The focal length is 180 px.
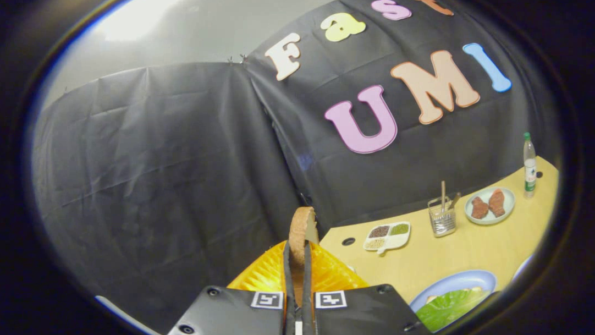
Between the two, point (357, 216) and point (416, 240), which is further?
point (357, 216)

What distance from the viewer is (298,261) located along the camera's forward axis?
116mm

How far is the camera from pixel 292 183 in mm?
962

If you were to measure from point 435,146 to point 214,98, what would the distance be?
3.695 feet

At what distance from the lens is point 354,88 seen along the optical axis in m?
0.77

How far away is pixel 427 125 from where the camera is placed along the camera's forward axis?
2.016 feet

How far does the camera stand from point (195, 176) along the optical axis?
65.1 centimetres

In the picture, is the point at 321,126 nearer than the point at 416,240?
No

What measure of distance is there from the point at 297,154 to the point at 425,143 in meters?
0.65

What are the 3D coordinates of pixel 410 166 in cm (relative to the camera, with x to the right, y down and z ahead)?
(50.8, -0.9, 70.1)

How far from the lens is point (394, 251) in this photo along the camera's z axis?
17.57 inches

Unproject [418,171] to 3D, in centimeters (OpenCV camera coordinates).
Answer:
(54.2, 1.9, 68.3)

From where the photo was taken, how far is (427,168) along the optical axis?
655 mm

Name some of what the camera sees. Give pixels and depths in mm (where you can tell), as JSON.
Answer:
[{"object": "wooden table", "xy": [439, 254], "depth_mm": 315}, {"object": "leafy greens", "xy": [446, 306]}, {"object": "blue plate", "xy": [458, 282]}, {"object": "yellow-orange toaster", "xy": [269, 275], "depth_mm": 86}, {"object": "clear bottle", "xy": [529, 165]}]

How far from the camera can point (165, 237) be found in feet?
1.55

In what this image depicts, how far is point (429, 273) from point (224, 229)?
2.355ft

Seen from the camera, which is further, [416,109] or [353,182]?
[353,182]

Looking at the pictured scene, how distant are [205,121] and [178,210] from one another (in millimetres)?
490
